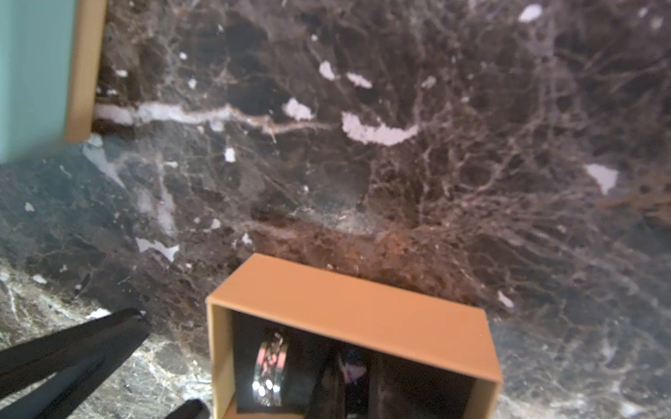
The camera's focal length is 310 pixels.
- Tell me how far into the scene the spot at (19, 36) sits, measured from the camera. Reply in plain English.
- In this image, the depth of the spot at (19, 36) is roughly 7.8 centimetres.
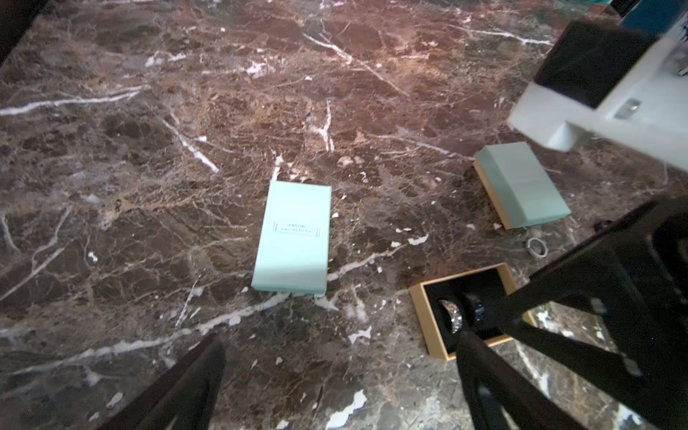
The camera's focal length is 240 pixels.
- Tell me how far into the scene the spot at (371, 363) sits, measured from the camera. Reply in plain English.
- In this image, the depth of the spot at (371, 363) is roughly 17.6 centimetres.
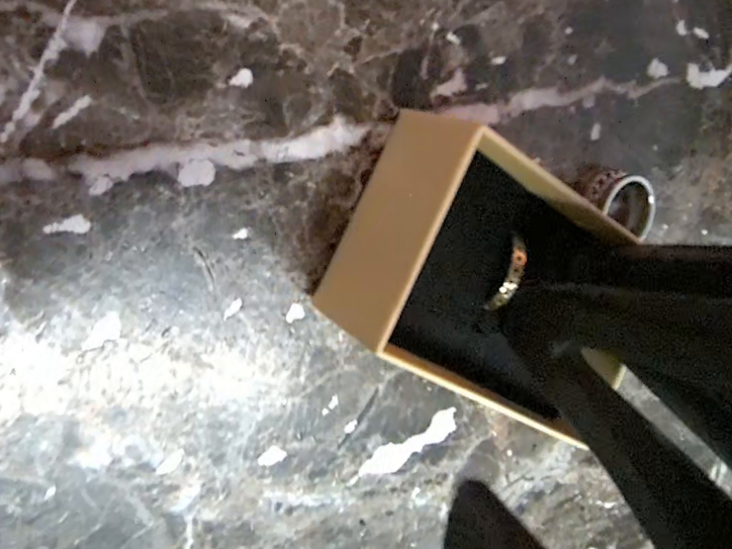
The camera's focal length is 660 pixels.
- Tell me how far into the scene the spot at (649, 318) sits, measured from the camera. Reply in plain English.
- In this image, the depth of the spot at (649, 318) is roughly 14.5 centimetres.
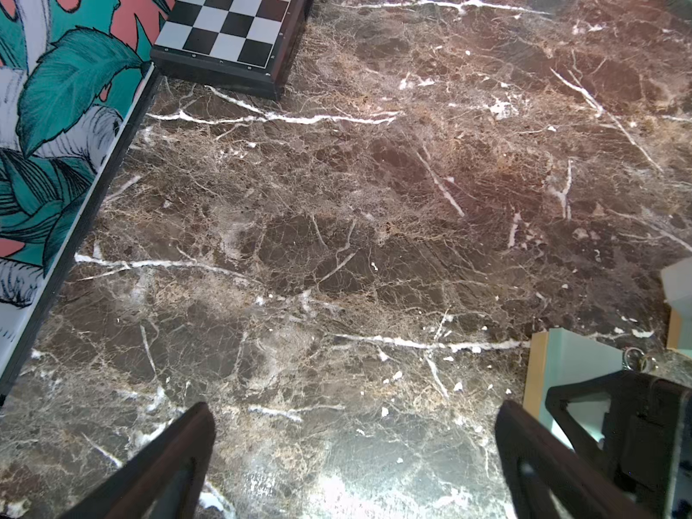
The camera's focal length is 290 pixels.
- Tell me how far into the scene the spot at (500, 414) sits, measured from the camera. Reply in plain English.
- In this image, the depth of the spot at (500, 414) is roughly 9.5 centimetres.
